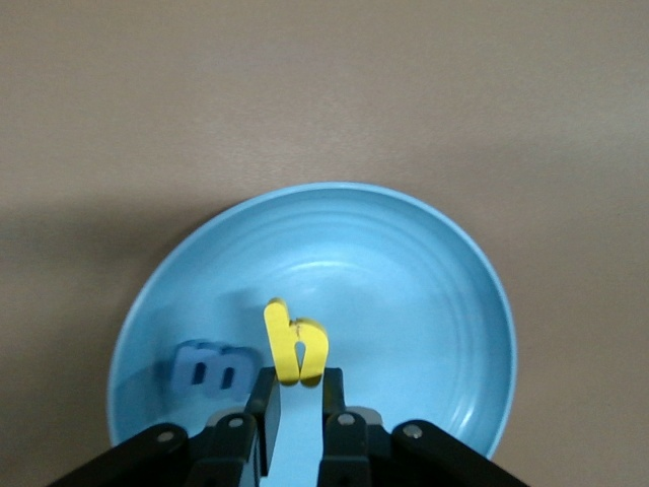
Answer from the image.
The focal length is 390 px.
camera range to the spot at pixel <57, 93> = 17.0 centimeters
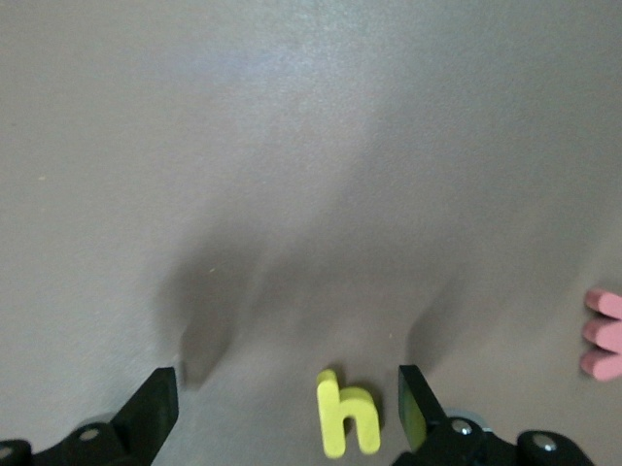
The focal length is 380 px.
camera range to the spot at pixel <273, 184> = 14.8 centimeters
